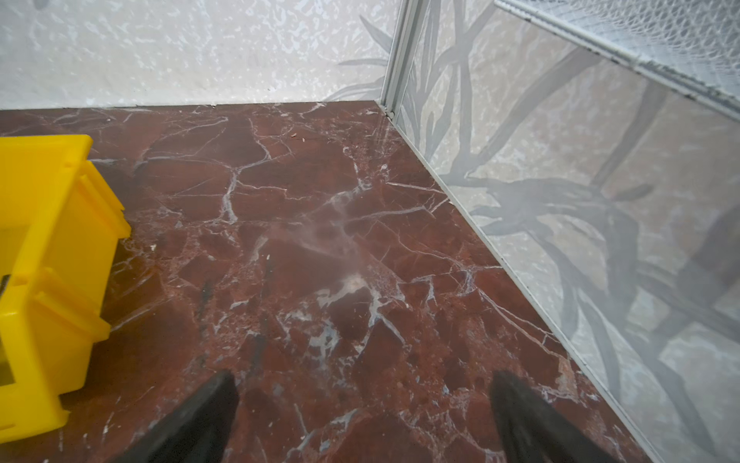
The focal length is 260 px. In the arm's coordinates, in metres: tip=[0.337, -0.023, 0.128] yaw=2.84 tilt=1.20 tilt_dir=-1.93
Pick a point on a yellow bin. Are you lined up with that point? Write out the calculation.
Yellow bin: pixel (63, 224)
Where the gripper would land if lowered vertically: (342, 430)
Gap right in the picture ~ -0.188 m
Gap up in the picture ~ 0.086 m
Picture right, in the arm's axes = (cos(yaw), sin(yaw)) = (cos(2.84), sin(2.84)) = (-0.955, 0.297)
Picture up, in the arm's axes = (-sin(yaw), cos(yaw)) = (-0.297, -0.955)
Move = gap right * picture right + gap up * picture up = -0.188 * (-0.955, 0.297) + 0.086 * (-0.297, -0.955) = (0.154, -0.138) m
Goal = tip + move = (0.337, -0.023) + (0.154, -0.138) = (0.491, -0.161) m
Distance to move = sqrt(0.154**2 + (-0.138)**2) = 0.207 m
Lined up (within 0.02 m)? 0.207 >= 0.02, so no
